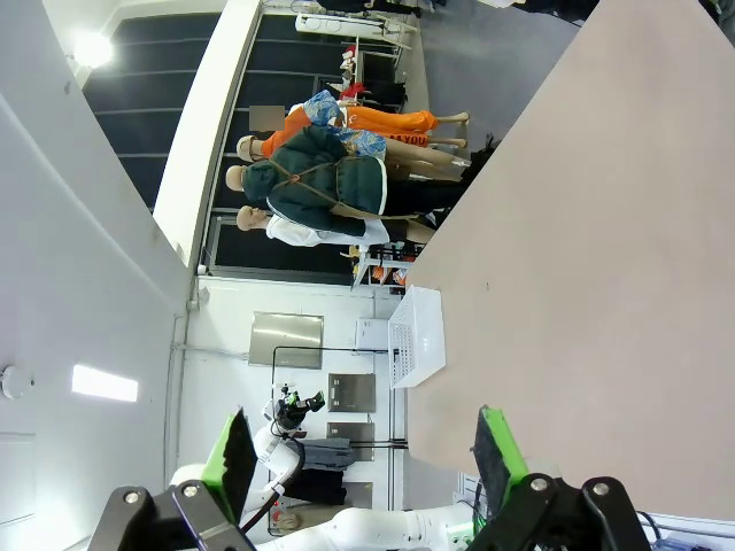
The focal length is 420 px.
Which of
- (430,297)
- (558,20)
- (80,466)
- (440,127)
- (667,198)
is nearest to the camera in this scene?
(667,198)

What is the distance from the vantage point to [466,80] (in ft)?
10.006

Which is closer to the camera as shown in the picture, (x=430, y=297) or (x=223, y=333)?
(x=430, y=297)

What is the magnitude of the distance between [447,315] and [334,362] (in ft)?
11.437

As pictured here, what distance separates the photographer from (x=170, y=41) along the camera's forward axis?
4.418m

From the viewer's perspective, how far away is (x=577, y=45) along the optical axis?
0.460 m

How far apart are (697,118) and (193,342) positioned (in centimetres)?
456.8

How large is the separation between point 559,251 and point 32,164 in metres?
2.227

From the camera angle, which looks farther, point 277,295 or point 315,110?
point 277,295

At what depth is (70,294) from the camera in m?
2.091

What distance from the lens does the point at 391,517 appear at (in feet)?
3.106

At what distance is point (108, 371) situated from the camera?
8.784 feet

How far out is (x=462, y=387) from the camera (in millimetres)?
852

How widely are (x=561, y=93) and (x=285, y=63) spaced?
18.468 feet

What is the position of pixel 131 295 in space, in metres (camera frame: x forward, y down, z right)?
(2.993, 0.040, -1.903)

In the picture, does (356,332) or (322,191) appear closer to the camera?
(322,191)

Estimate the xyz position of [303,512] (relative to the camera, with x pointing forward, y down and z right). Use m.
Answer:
(3.661, 2.170, -0.630)

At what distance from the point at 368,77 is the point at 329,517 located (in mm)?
5408

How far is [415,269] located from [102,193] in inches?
84.99

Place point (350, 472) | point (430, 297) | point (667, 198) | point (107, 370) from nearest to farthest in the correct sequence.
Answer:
point (667, 198) → point (430, 297) → point (107, 370) → point (350, 472)

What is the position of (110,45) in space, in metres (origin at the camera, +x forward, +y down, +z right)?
(4.020, -3.192, -3.348)

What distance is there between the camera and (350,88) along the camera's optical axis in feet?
15.430

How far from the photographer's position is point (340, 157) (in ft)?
7.636
